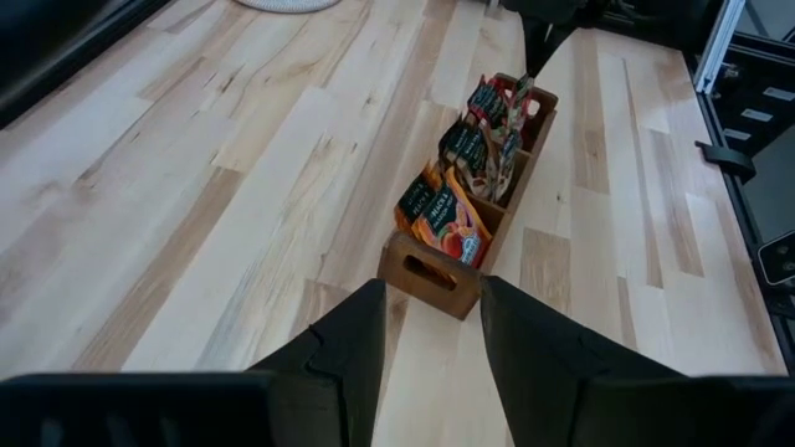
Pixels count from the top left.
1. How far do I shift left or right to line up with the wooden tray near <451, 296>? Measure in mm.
Maybe 27 millimetres right.
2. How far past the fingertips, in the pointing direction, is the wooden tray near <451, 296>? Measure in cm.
16.9 centimetres more.
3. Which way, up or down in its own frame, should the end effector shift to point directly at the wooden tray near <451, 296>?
Shift down.
